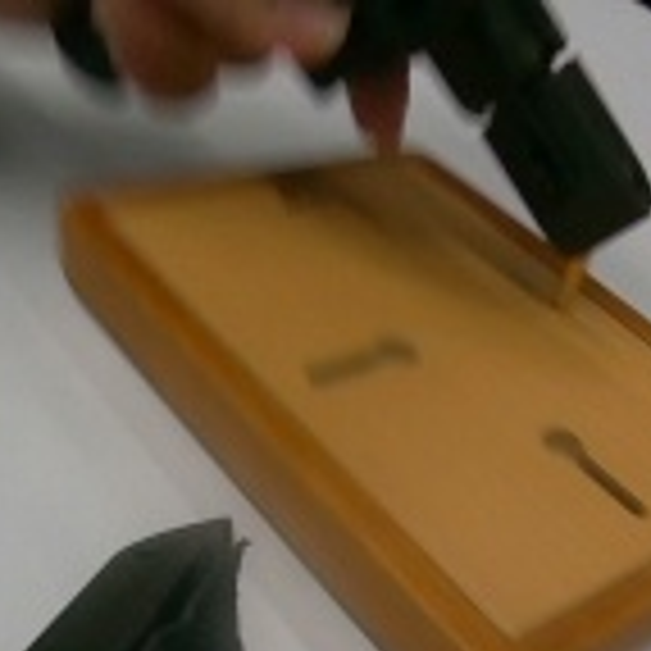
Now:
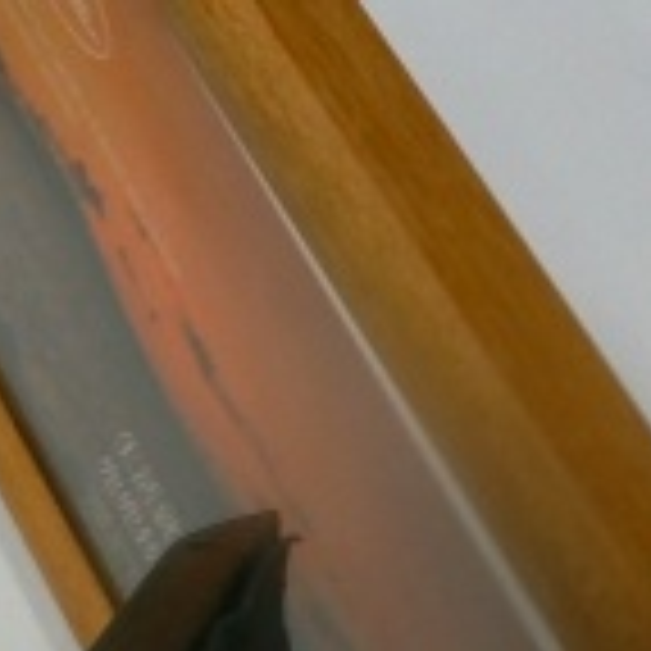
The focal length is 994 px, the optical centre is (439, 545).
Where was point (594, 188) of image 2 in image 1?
out of view
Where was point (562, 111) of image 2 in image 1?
out of view
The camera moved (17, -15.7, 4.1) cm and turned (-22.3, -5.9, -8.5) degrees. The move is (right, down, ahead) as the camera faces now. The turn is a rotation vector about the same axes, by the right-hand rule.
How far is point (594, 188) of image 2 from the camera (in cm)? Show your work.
Same point in image 1: out of view, so can't triangulate
Depth ≈ 26.1 cm
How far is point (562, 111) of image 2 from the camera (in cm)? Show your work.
Same point in image 1: out of view, so can't triangulate
Depth ≈ 26.7 cm
